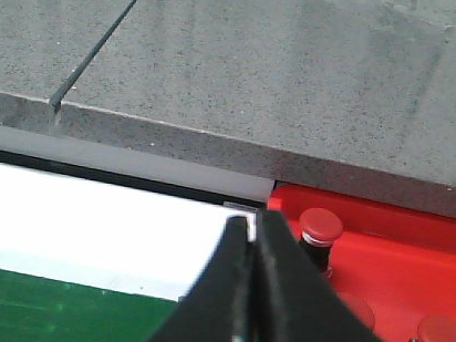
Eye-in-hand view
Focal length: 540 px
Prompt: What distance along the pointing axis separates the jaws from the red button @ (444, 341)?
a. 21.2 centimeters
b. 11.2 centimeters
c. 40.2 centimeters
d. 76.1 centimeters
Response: a

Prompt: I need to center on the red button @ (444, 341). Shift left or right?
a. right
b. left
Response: a

